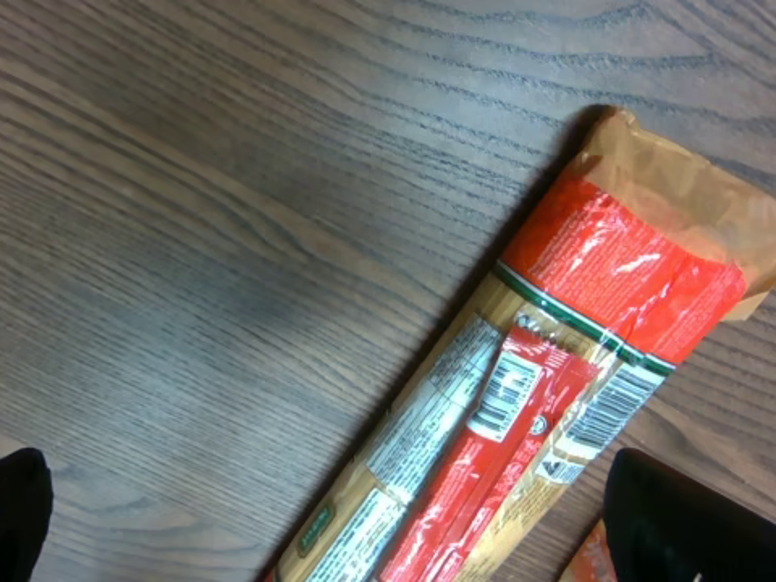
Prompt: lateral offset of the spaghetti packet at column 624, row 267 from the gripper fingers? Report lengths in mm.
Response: right by 106 millimetres

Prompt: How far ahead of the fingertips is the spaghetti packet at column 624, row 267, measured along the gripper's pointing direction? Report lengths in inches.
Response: 3.8 inches

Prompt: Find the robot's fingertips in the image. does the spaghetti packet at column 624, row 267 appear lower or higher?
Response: higher

